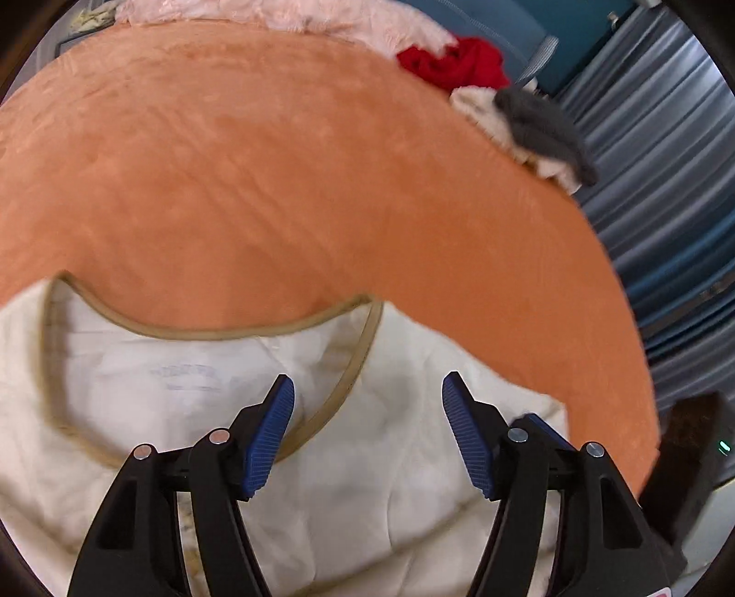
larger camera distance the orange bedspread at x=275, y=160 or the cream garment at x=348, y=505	the orange bedspread
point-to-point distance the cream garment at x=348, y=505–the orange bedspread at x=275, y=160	23 centimeters
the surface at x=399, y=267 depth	20 centimeters
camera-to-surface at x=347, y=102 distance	30 centimeters
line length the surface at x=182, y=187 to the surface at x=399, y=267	17 centimeters
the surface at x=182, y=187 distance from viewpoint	15 centimeters
